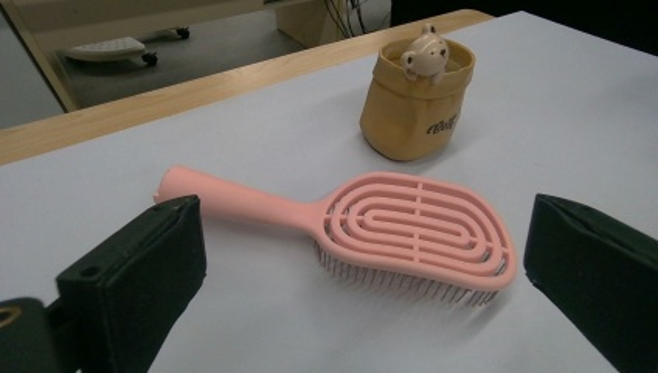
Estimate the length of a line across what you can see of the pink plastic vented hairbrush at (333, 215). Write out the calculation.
Real span ≈ 21.8 cm
Edge pixels: (163, 176), (515, 257)
Apparent span = √((515 - 163)² + (257 - 176)²) = 361 px
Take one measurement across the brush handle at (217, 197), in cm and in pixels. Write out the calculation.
Real span ≈ 9.9 cm
Edge pixels: (162, 182), (312, 224)
Apparent span = √((312 - 162)² + (224 - 182)²) = 156 px
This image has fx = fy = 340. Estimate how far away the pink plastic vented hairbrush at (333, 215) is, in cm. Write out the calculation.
Depth = focal length · real span / apparent span = 340 · 21.8 / 361 = 20.5 cm
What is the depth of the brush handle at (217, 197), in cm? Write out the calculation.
Depth = focal length · real span / apparent span = 340 · 9.9 / 156 = 21.6 cm
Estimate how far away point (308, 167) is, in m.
0.279
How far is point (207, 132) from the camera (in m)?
0.306
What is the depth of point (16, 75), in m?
1.019
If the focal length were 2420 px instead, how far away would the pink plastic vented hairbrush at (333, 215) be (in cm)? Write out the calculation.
Depth = focal length · real span / apparent span = 2420 · 21.8 / 361 = 146.1 cm
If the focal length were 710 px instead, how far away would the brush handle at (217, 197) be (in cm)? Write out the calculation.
Depth = focal length · real span / apparent span = 710 · 9.9 / 156 = 45.1 cm
